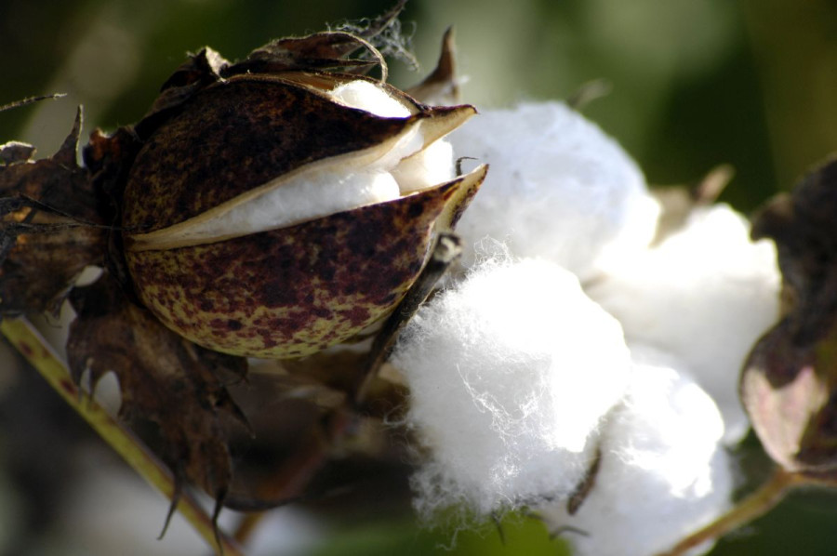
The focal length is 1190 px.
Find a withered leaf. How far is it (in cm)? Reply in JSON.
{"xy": [160, 381], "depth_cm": 15.2}
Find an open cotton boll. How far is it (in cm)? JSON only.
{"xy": [333, 178], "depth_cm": 13.3}
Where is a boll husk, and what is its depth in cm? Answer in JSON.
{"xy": [287, 208], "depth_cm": 13.2}
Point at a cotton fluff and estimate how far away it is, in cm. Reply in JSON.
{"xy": [509, 386], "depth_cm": 14.3}
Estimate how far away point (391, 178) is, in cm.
13.6
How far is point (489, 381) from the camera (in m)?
0.143
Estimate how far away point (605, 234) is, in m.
0.165
